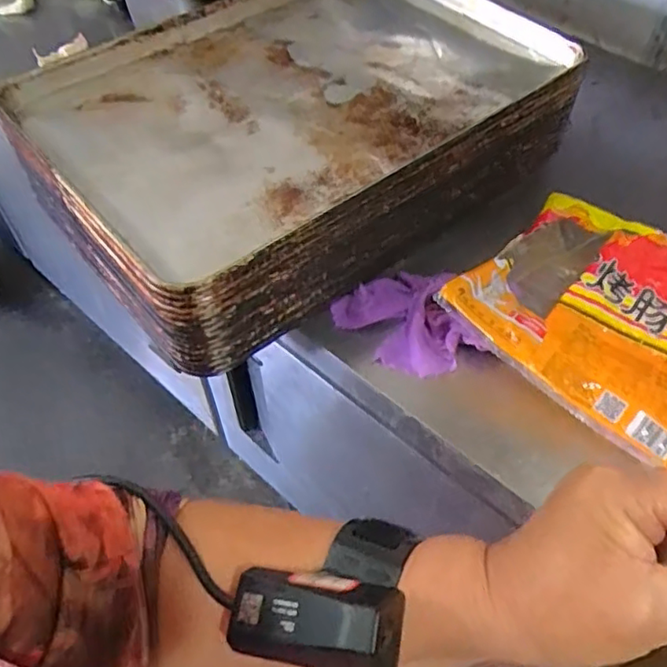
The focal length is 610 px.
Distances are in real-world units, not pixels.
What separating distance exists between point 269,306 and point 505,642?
0.393 metres

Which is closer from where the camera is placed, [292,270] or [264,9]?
[292,270]

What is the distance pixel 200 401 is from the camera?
127.6 cm

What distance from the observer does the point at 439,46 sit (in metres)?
0.844

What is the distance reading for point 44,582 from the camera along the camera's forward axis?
24.7 centimetres

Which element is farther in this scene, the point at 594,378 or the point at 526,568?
the point at 594,378

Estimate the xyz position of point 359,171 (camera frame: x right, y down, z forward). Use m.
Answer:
(0.028, -0.174, 0.653)

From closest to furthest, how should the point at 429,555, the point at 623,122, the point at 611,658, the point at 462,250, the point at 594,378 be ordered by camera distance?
the point at 611,658
the point at 429,555
the point at 594,378
the point at 462,250
the point at 623,122

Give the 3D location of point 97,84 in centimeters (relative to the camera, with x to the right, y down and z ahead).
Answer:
(-28.0, -29.5, 72.6)

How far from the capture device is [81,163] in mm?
641

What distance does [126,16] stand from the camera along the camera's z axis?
1.054 m

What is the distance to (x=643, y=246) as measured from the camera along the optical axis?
0.673 metres

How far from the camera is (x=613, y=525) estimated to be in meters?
0.234

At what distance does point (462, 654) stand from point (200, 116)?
24.14 inches

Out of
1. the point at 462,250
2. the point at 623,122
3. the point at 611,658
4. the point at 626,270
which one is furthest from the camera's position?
the point at 623,122

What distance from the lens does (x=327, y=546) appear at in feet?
0.965

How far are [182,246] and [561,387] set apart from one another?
1.254ft

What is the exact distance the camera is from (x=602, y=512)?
23.7 centimetres

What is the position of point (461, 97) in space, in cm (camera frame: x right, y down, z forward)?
(15.5, -28.6, 72.7)

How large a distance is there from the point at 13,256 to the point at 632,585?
1.681 m

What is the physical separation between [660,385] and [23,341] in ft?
5.049

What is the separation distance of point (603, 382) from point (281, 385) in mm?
454
